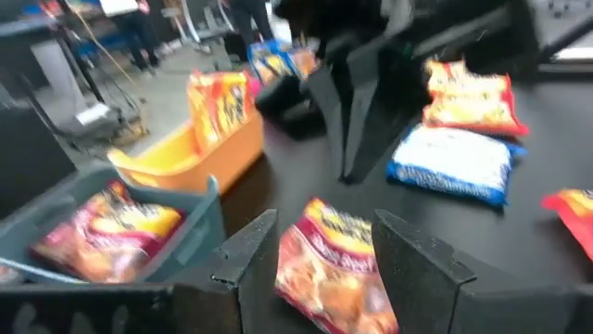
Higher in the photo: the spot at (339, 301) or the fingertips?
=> the fingertips
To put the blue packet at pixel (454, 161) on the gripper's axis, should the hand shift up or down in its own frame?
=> down
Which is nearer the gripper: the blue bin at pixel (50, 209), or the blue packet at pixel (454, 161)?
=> blue packet
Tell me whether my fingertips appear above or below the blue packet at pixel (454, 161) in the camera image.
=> below
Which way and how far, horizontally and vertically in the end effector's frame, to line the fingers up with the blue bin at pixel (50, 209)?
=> left by 29.1 cm, then down by 10.0 cm
